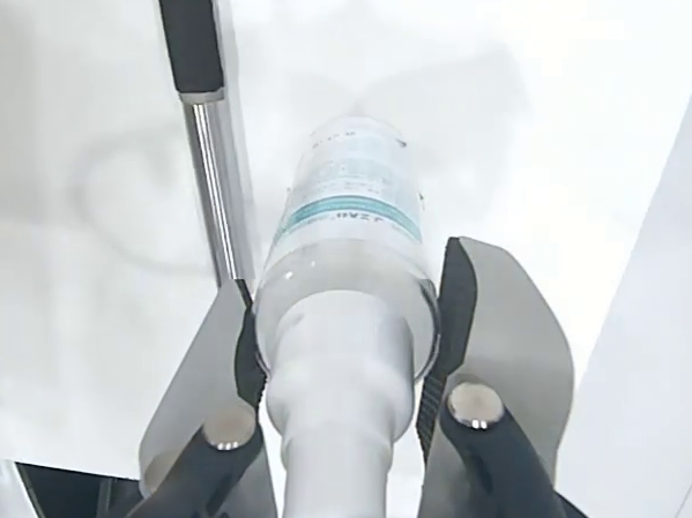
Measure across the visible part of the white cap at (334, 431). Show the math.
True size ≈ 2.0 cm
Endpoints: (280, 431), (404, 431)
Size in pixels = 404 - 280 = 124 px
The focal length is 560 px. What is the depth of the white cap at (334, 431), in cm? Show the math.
Depth = focal length * true size / size in pixels = 560 * 2.0 / 124 = 9.0 cm
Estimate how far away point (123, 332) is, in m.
0.29
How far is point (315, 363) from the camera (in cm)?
8.8
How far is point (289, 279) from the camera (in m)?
0.10
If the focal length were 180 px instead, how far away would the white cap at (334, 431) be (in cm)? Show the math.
Depth = focal length * true size / size in pixels = 180 * 2.0 / 124 = 2.9 cm
